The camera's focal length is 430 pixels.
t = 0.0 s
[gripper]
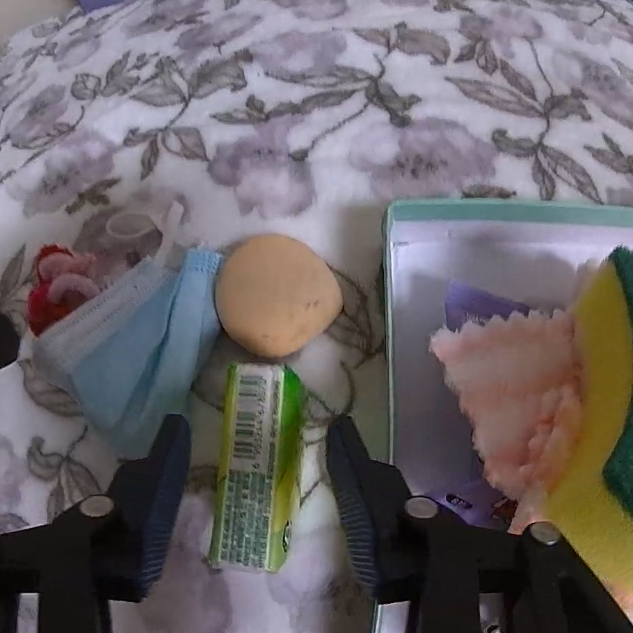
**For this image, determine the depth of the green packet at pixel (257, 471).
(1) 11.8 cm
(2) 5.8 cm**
(1)

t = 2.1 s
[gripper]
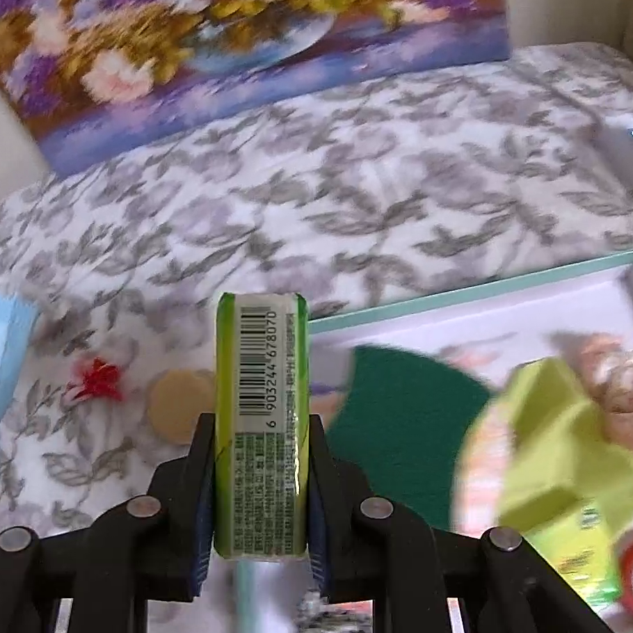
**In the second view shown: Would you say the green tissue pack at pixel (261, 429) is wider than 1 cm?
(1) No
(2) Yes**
(2)

